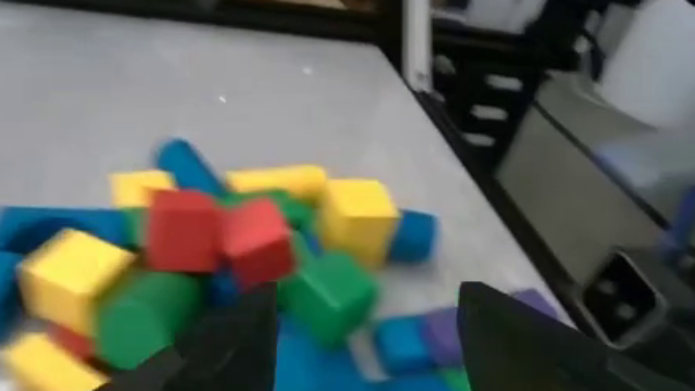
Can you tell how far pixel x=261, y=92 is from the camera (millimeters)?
About 468 mm
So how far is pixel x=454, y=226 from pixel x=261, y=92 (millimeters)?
About 215 mm
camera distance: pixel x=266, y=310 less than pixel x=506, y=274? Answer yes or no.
Yes
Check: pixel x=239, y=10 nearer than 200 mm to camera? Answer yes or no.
No
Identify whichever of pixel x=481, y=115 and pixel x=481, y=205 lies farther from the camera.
Pixel x=481, y=115
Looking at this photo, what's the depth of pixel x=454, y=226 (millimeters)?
About 369 mm
